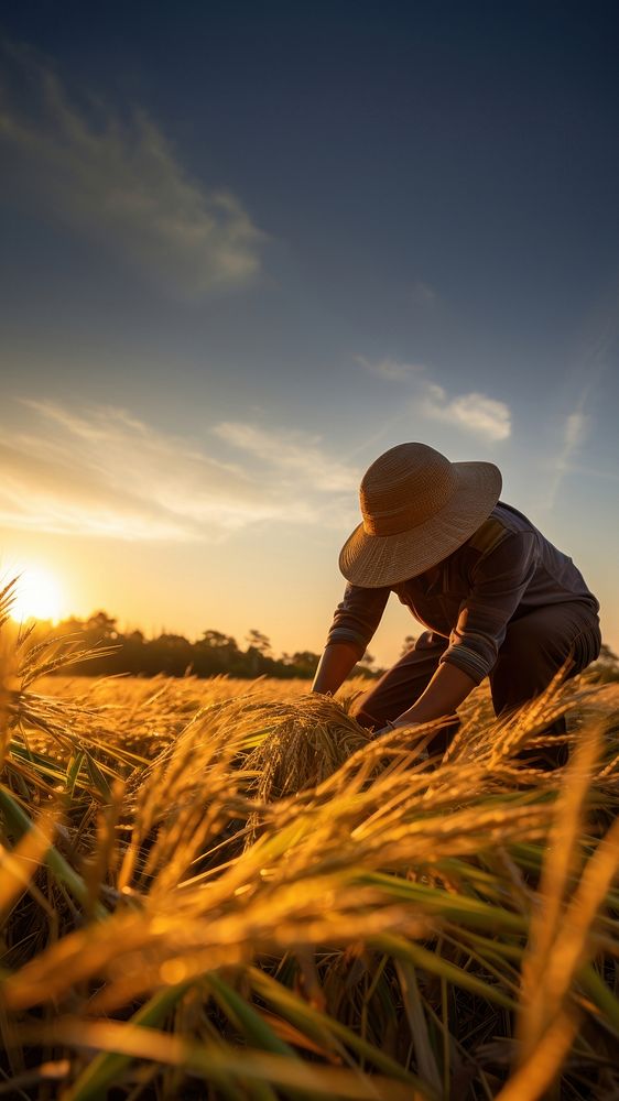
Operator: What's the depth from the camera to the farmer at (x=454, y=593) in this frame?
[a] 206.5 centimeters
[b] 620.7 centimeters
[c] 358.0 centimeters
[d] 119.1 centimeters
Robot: a
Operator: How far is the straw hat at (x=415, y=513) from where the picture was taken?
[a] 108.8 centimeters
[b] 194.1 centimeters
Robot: b
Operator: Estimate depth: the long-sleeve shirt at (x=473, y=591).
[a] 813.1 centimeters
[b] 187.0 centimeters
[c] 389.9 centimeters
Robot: b
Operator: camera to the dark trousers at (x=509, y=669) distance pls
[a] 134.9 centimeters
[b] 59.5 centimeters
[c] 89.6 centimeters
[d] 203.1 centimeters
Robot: d
